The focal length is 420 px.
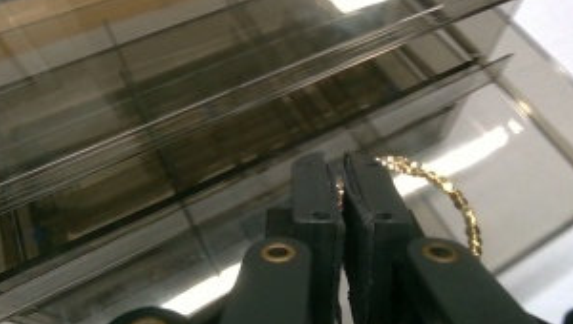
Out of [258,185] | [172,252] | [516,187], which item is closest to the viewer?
[258,185]

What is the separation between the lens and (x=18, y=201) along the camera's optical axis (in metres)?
0.12

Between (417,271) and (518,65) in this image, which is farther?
(518,65)

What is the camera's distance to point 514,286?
0.679 feet

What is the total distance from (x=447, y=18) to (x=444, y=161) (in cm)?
11.1

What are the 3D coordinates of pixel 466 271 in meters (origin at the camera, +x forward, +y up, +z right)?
(0.066, -0.018, 0.029)

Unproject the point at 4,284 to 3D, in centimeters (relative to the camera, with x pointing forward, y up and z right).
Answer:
(13.8, -4.1, -9.4)

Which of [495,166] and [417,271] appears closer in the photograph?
[417,271]

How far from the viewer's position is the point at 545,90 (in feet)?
0.55

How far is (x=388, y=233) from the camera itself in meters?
0.08

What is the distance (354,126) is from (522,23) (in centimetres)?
22.4

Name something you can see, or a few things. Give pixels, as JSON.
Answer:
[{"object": "gold chain bracelet", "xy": [459, 199]}]

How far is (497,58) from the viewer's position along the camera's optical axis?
0.576 ft

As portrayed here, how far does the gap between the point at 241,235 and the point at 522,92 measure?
0.15 m

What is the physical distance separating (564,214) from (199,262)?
20.1 cm

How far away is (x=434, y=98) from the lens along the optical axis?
18.8 cm

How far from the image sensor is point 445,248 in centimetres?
7.3

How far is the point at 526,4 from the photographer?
316 millimetres
